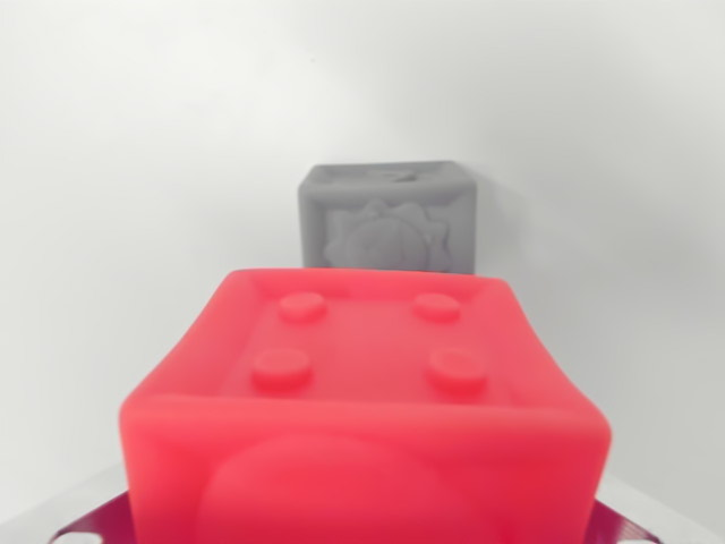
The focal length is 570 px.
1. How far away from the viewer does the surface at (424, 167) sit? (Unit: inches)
8.5 in
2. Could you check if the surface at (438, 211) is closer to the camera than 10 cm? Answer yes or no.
no
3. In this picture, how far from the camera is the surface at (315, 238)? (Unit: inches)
7.1 in
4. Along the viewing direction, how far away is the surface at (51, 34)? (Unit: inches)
8.2 in
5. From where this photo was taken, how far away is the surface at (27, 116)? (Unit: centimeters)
21.7 cm
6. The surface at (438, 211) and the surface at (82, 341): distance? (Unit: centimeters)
16.5 cm
